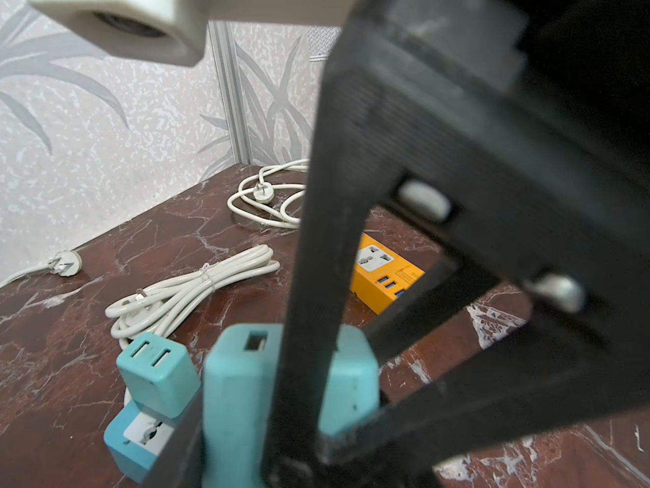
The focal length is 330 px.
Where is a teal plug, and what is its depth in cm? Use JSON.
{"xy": [156, 366], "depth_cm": 19.7}
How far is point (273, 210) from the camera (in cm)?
50.0
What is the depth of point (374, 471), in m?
0.062
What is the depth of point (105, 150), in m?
0.553
